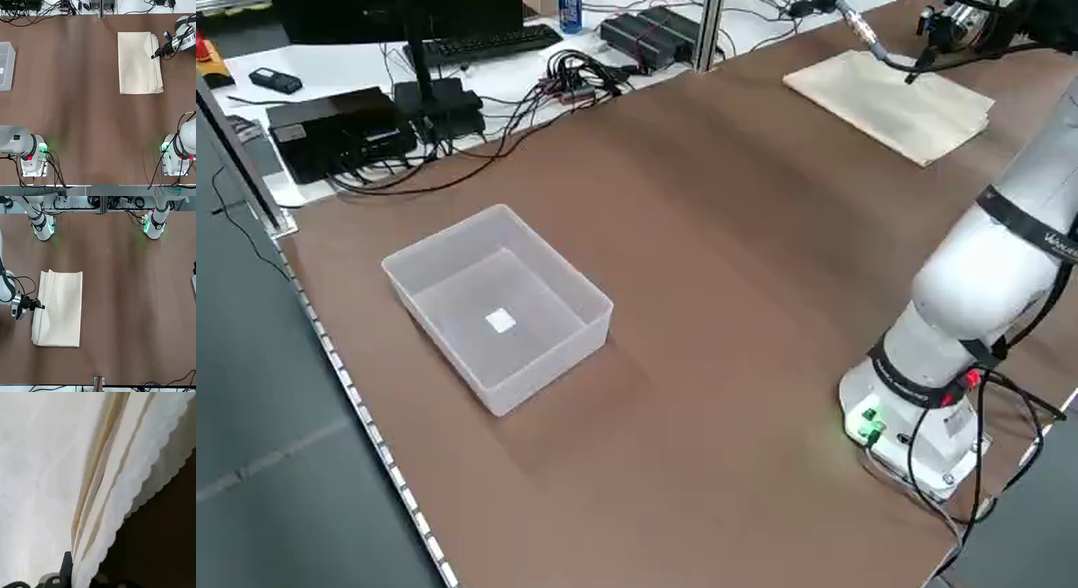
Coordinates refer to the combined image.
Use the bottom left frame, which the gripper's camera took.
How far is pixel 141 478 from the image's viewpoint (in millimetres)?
123

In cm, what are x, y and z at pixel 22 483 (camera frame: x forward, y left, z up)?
(25.9, 9.3, 0.9)

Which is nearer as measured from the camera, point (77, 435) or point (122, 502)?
point (122, 502)

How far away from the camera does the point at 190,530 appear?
0.124 m

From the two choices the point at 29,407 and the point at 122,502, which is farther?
the point at 29,407

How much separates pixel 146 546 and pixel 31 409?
0.660ft

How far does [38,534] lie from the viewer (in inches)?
8.93

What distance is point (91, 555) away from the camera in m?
0.118

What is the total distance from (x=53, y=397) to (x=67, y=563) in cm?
16.4

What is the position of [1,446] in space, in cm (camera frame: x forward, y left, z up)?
(29.6, 13.7, 6.2)

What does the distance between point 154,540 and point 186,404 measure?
81 mm

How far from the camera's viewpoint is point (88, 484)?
0.149 metres

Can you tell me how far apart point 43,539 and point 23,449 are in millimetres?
113

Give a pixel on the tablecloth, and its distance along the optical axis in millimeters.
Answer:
(39,463), 232 millimeters

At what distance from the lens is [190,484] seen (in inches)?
4.93

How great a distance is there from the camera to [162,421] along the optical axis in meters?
0.108

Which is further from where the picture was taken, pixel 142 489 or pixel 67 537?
pixel 67 537

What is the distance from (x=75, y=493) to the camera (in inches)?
7.37
